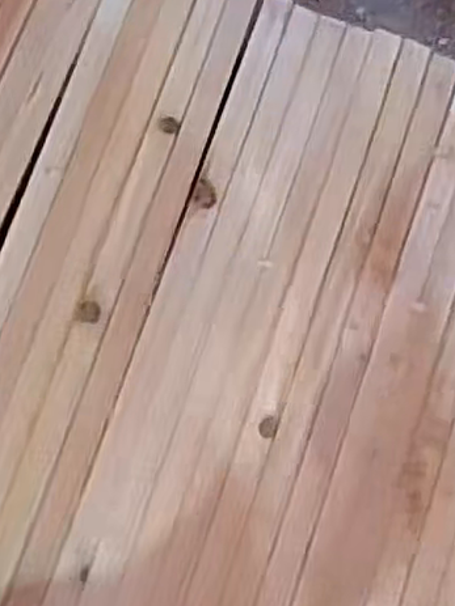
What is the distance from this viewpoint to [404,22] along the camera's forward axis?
1.284m

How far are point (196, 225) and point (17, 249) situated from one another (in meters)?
0.108

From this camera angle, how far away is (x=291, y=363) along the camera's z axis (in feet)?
1.707

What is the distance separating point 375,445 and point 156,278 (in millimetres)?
159

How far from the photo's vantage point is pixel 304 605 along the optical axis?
1.647 ft

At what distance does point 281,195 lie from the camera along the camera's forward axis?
1.748 ft

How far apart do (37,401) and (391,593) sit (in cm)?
22.3

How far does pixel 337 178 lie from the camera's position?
0.539m

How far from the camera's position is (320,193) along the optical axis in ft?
1.761

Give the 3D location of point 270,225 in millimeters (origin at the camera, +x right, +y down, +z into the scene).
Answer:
(26, -47, 529)

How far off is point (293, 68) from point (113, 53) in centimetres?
11.5

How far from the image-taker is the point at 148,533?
501mm

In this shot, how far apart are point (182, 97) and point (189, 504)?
243 millimetres

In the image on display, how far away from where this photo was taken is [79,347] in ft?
1.672

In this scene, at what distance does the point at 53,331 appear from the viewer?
508 mm

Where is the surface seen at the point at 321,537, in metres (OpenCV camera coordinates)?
(0.052, 0.130, 0.508)

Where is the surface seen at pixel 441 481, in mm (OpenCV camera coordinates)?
(121, 100, 517)

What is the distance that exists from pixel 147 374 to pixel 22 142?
161 mm
